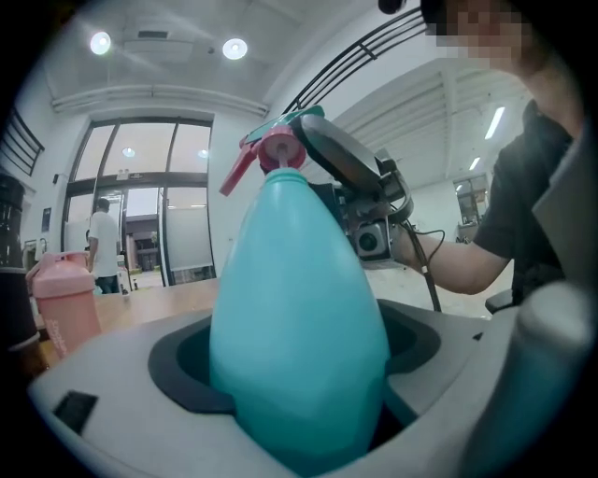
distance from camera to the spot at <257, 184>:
1.95m
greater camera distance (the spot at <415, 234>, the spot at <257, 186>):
the spot at <257, 186>
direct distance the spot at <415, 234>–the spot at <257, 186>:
2.11m
